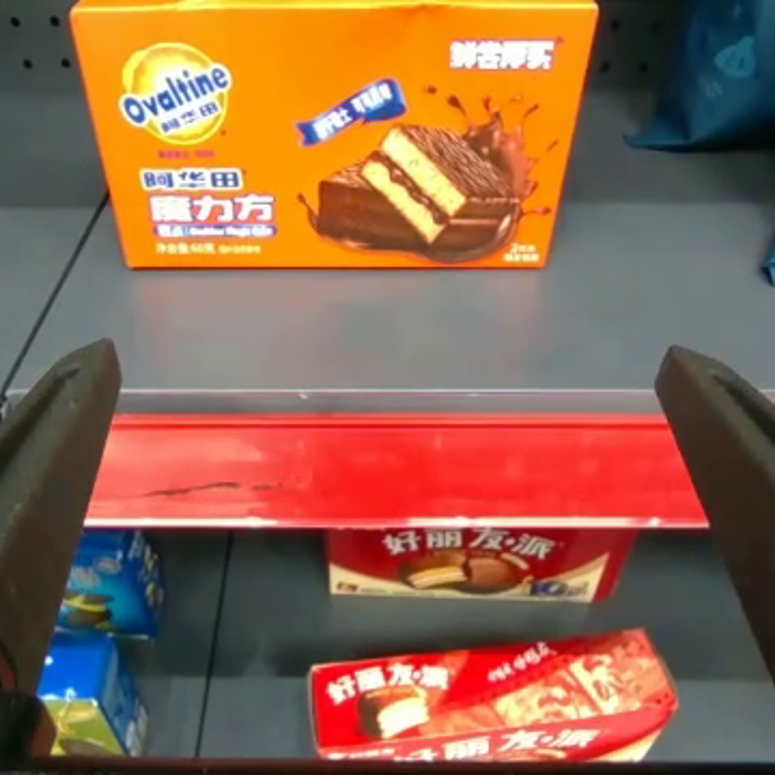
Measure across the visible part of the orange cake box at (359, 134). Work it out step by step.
Actual size ≈ 18.3 cm
Edge pixels: (97, 134), (571, 134)
Apparent size = 571 - 97 = 474 px
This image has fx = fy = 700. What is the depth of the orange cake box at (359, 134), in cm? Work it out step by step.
Depth = focal length × actual size / apparent size = 700 × 18.3 / 474 = 27.0 cm
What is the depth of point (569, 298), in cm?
28.5
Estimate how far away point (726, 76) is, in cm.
36.2
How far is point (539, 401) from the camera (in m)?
0.243
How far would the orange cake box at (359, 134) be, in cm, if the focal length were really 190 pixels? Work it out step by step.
Depth = focal length × actual size / apparent size = 190 × 18.3 / 474 = 7.3 cm
